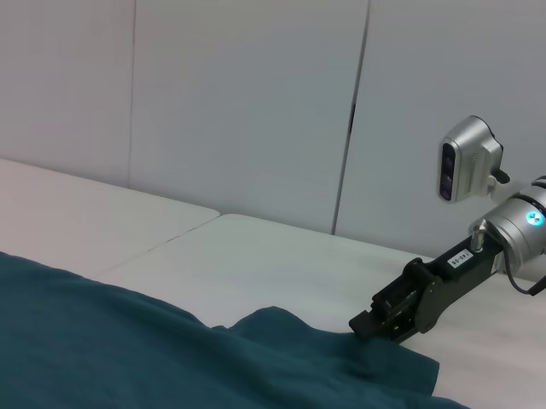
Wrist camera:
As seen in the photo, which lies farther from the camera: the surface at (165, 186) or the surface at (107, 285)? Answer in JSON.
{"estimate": "surface at (165, 186)"}
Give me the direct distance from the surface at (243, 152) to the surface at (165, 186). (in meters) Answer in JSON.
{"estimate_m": 0.165}
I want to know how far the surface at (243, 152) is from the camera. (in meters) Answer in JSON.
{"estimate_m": 0.843}
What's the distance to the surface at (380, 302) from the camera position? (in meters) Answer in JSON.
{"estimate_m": 0.464}
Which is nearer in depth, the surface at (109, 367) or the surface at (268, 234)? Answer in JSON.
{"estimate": "surface at (109, 367)"}
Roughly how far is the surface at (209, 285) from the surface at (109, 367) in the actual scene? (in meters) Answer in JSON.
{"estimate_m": 0.186}
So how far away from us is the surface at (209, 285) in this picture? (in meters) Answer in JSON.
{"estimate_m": 0.581}
